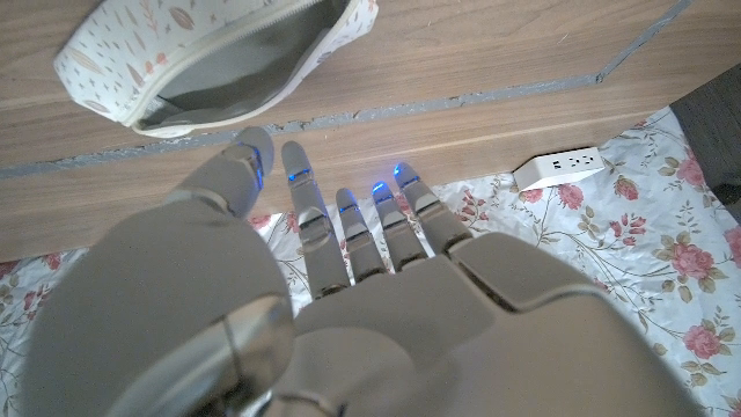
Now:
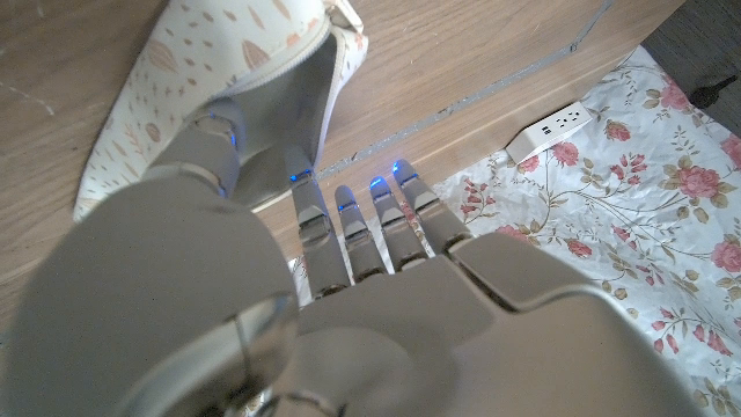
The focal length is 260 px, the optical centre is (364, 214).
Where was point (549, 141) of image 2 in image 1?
[556, 177]
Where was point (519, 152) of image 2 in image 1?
[524, 179]
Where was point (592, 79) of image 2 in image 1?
[614, 127]
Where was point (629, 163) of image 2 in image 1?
[629, 223]
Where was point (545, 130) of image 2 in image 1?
[556, 164]
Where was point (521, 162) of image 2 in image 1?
[524, 191]
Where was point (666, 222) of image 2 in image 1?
[649, 291]
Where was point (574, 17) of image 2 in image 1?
[606, 42]
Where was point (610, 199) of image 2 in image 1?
[601, 253]
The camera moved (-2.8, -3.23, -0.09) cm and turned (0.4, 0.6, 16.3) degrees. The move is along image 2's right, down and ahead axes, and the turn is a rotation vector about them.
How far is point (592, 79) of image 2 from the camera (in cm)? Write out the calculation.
In image 1: (614, 127)
Lens distortion: small, but non-square pixels can throw off triangulation
Depth by eye ≈ 44.9 cm
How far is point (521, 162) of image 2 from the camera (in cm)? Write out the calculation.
In image 1: (524, 191)
Lens distortion: small
With the camera's turn undone = (524, 191) rotated by (-0.4, -0.6, -16.3) degrees = (508, 150)
Parallax in x = 508 - 521 = -13 px
Pixels from centre = 508 - 364 = 144 px
Depth = (focal length * move right - pixels from centre * move ahead) / parallax = (260 * (-2.8) - 144 * (-0.09)) / (-13) = (-728 - (-12.96)) / (-13) = -715.04 / (-13) = 55.0 cm
